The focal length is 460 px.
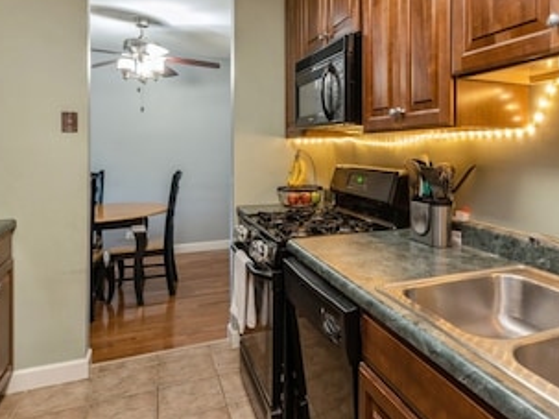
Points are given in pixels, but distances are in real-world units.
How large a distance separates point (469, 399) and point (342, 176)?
6.26ft

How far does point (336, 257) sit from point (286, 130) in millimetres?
1617

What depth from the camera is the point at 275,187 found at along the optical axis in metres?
3.16

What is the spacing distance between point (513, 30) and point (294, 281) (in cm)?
112

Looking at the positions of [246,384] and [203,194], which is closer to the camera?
[246,384]

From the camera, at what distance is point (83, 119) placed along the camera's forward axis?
278 centimetres

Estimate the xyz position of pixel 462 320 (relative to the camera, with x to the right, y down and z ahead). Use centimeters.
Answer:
(57, 33, 138)

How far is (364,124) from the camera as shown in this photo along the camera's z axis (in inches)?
75.8

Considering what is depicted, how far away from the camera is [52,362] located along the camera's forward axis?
2.90 m

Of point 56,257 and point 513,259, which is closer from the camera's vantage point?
point 513,259

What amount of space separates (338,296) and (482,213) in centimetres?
70

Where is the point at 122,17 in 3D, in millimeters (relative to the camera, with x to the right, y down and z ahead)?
(-1309, -1682, 4069)

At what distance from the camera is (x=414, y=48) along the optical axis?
4.93ft

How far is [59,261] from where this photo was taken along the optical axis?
2.85 meters

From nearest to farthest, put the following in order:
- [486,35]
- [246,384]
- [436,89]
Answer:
[486,35]
[436,89]
[246,384]

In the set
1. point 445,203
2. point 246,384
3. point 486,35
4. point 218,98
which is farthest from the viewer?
point 218,98

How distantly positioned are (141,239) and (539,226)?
3267 millimetres

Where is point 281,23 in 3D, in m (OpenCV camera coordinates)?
(0.03, -1.28, 3.03)

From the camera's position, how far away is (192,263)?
5332mm

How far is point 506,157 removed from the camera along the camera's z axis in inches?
61.6

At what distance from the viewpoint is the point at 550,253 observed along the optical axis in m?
1.36

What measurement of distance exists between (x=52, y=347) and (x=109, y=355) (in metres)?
0.40

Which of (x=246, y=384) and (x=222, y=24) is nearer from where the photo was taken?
(x=246, y=384)
